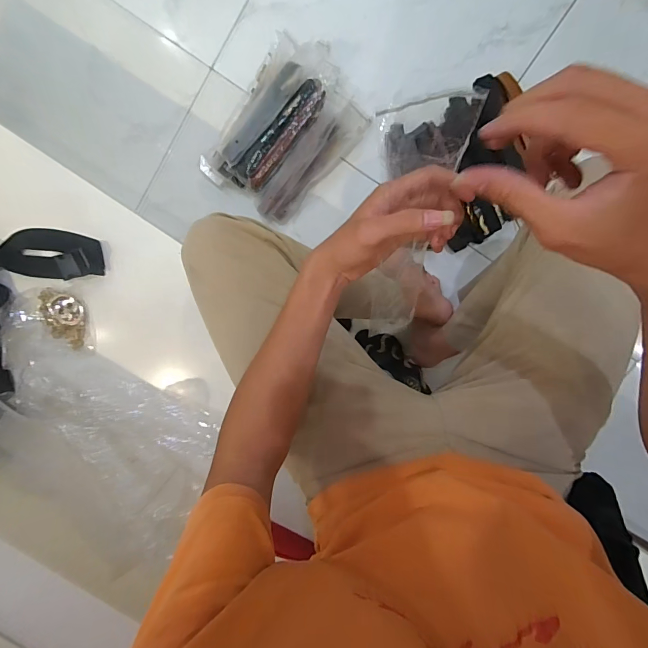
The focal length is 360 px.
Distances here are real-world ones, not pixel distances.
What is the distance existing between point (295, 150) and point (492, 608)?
0.822 metres

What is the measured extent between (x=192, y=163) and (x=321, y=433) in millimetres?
739

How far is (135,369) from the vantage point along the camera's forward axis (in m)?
0.637

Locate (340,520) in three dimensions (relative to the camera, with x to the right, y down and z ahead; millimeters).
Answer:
(19, 231, 424)

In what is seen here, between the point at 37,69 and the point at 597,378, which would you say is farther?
the point at 37,69

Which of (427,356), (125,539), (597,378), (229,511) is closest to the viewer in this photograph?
(229,511)

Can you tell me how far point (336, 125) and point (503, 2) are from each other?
430mm

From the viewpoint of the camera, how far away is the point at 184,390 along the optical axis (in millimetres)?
631

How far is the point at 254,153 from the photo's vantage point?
0.776 meters

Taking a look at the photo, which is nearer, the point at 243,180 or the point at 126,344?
the point at 126,344

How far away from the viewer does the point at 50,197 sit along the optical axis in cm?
59.5

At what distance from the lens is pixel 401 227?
301mm

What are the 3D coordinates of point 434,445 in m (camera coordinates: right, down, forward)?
(0.138, 0.152, 0.451)

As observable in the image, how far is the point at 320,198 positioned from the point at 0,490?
2.673 ft

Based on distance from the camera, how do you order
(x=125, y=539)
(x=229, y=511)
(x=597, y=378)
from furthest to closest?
(x=125, y=539)
(x=597, y=378)
(x=229, y=511)

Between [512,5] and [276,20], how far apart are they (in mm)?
506

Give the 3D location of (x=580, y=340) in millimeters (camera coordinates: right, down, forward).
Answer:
(297, 19, 419)

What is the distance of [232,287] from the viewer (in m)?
0.485

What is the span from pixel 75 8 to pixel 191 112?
0.357 meters

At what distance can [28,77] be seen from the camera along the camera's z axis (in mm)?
862

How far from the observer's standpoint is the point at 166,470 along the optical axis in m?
0.615

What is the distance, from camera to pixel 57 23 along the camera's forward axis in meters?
0.846

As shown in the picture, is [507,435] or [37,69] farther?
[37,69]
